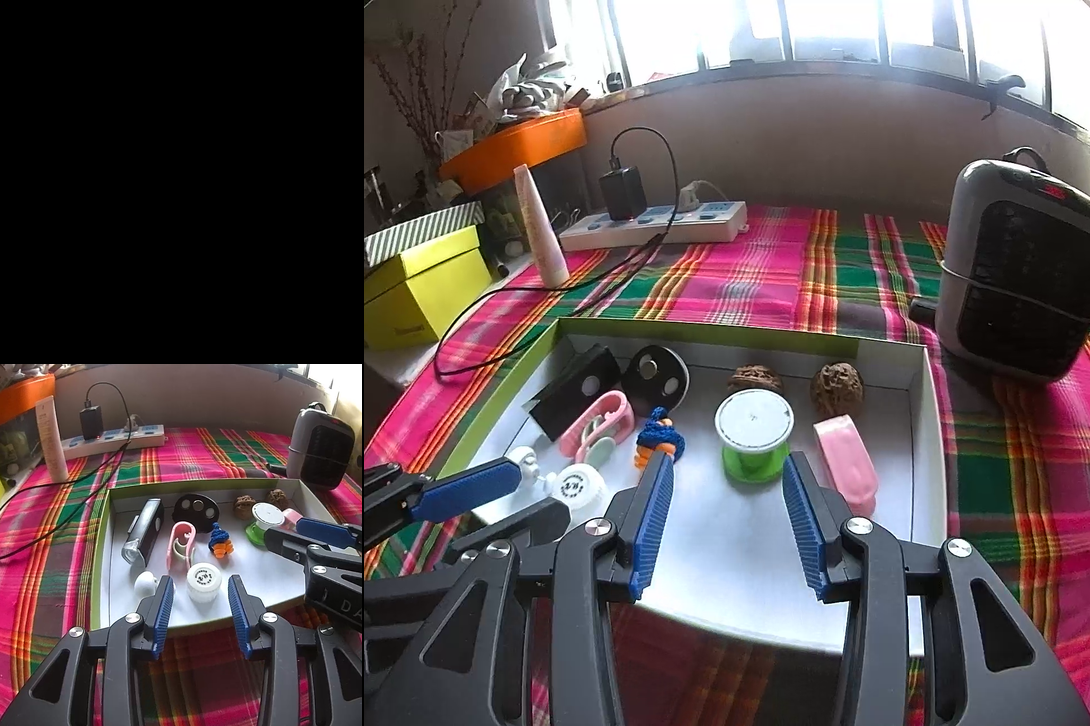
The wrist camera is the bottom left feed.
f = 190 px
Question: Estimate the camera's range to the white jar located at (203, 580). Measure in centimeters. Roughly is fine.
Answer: 14

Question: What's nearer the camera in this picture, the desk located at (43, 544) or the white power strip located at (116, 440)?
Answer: desk

